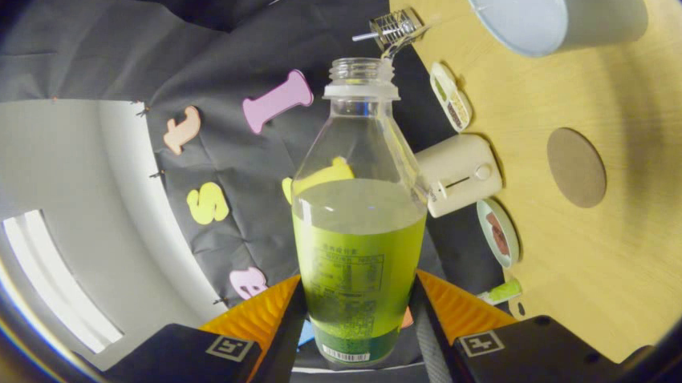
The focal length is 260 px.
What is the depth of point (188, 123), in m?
0.939
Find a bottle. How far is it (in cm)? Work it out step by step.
Position in the image: (357, 184)
Endpoints: (292, 211), (425, 211)
Span in the image = 425 - 292 = 133 px
Physical span ~ 5.0 cm
Depth = focal length * physical span / span in the image = 260 * 5.0 / 133 = 9.8 cm
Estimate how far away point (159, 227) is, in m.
1.121
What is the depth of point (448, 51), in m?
0.456
